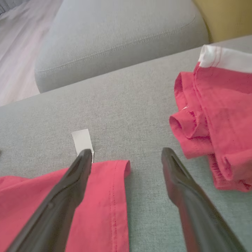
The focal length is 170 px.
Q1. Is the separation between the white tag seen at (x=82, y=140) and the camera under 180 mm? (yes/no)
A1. No.

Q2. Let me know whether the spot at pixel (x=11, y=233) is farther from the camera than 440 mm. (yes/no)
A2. No.

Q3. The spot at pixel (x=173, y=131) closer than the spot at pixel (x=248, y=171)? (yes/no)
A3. No.

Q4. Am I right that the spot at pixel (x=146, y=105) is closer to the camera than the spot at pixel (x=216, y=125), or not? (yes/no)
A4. No.

